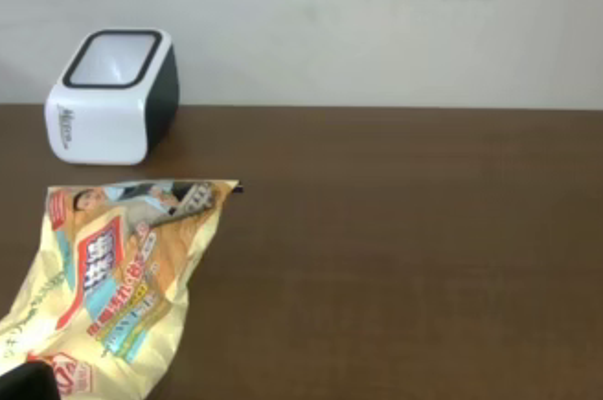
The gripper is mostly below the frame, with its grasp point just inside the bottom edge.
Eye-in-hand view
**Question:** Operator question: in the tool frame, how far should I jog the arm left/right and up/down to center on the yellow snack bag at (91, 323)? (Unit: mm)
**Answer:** 134 mm to the left / 126 mm down.

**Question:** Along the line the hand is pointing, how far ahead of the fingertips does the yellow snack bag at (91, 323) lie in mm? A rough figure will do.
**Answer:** 177 mm.

